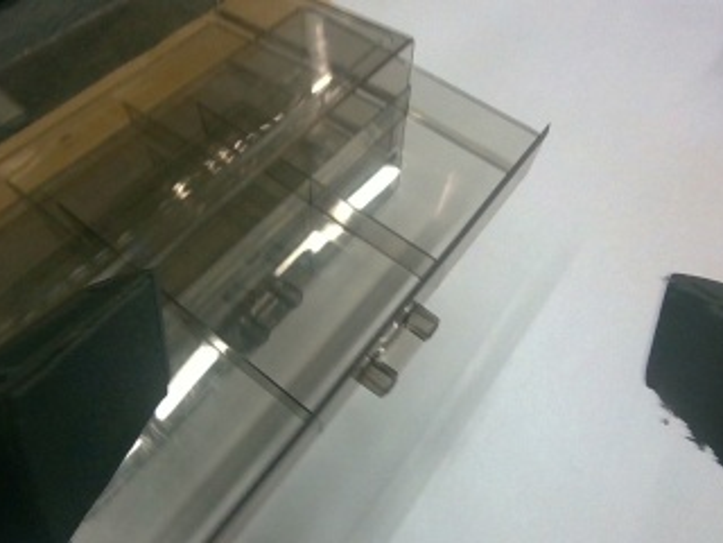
(1) For point (x=464, y=349) and point (x=274, y=173), which is farther from the camera?
[A] point (x=464, y=349) [B] point (x=274, y=173)
Solution: [A]
(2) Estimate how far from the lens point (x=220, y=444) is.
[A] 23.1cm [B] 16.0cm
Solution: [A]
(3) How much farther away does point (x=457, y=164) sit than point (x=143, y=494)?
[A] 5.8cm [B] 3.3cm [C] 10.3cm
Solution: [C]
(4) Depth to point (x=125, y=489), please.
[A] 43.4cm [B] 22.0cm [C] 60.9cm [D] 30.9cm
Solution: [B]
(5) How far back from the lens is point (x=676, y=46)?
[A] 24.9cm [B] 10.1cm [C] 15.9cm [D] 39.0cm
Solution: [D]
(6) What's the spatial distance between point (x=464, y=349) and point (x=676, y=46)?
[A] 58.0cm [B] 32.6cm
Solution: [B]
